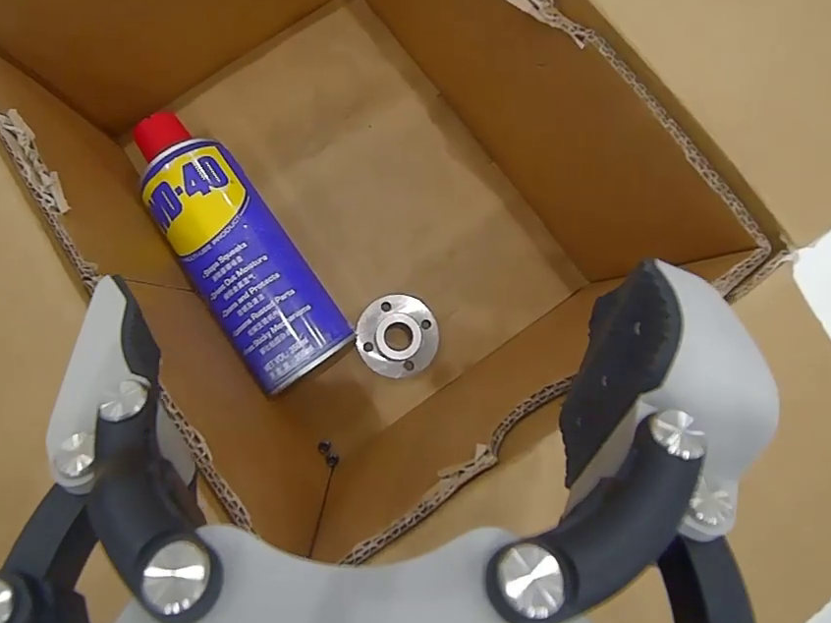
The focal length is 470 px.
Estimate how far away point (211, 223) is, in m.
0.268
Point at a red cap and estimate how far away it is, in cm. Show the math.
Location: (162, 135)
Edges: (137, 145), (181, 121)
Apparent size = sqrt((181 - 137)**2 + (145 - 121)**2) = 50 px
Physical size ~ 3.1 cm
Distance from the camera = focal length * physical size / apparent size = 470 * 3.1 / 50 = 29.1 cm
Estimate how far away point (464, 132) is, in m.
0.340
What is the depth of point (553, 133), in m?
0.254
